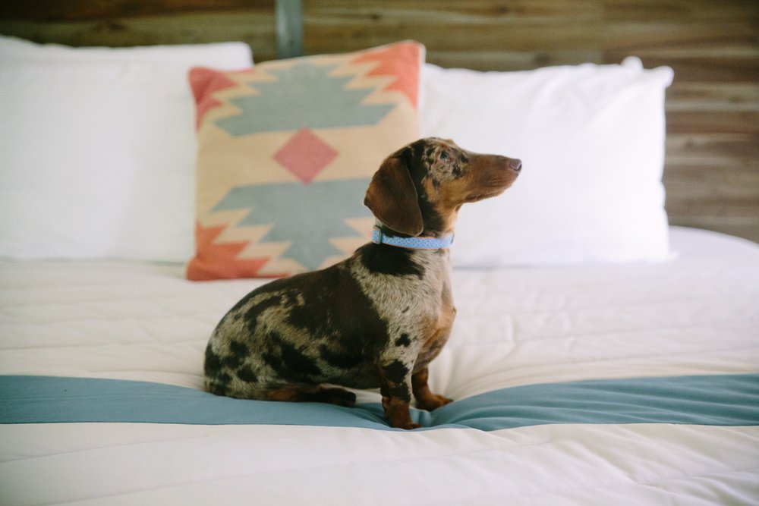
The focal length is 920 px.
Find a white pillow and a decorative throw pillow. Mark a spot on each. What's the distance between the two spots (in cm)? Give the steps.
White pillow: at (559, 160), depth ≈ 168.9 cm
Decorative throw pillow: at (296, 158), depth ≈ 162.7 cm
Difference in the image plane ≈ 47.6 cm
Depth difference = 168.9 - 162.7 = 6.2 cm
Total distance = √(difference in the image plane² + depth difference²) = √(47.6² + 6.2²) = 48.0 cm
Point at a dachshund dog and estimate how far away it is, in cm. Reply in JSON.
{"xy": [363, 295], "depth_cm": 119.9}
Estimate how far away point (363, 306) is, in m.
1.19
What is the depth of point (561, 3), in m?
2.04
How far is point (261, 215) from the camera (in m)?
1.61
